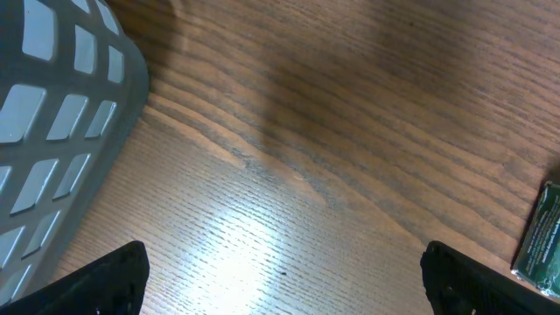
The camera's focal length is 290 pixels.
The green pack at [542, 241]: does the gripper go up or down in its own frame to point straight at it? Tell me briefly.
Move the gripper down.
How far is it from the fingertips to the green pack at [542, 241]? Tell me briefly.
About 0.177 m straight-line.
